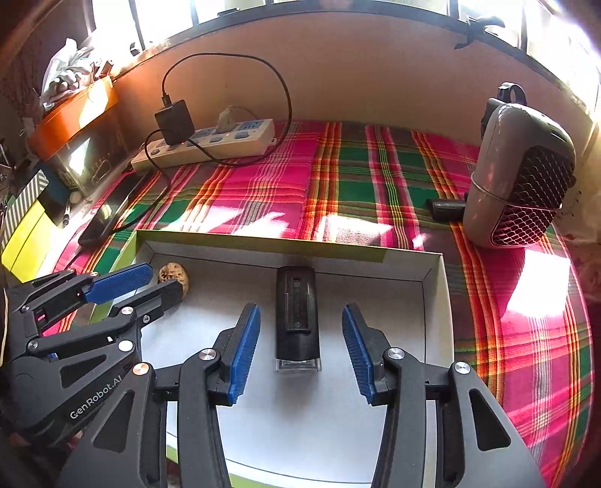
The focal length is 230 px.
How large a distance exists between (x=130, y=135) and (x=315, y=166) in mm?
473

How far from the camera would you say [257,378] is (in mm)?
126

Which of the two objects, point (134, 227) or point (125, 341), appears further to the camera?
point (134, 227)

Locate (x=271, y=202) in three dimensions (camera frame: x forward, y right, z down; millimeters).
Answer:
(222, -27, -48)

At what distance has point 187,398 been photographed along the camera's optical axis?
0.053m

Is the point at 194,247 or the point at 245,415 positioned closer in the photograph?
the point at 245,415

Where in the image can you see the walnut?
[174, 276]

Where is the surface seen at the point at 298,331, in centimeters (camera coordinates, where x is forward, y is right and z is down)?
(12.1, 0.0, 4.3)

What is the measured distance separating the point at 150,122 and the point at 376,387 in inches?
22.52

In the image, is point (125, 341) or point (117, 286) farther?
point (117, 286)

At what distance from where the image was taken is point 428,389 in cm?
6.2

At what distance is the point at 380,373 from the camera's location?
6.9 centimetres

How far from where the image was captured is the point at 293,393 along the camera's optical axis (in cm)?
12.0

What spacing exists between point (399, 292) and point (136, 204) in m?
0.331

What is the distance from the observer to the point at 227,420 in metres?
0.110

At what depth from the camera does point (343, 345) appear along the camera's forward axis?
0.440 ft

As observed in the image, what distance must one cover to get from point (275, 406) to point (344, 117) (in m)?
0.389

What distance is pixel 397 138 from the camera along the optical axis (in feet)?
0.953
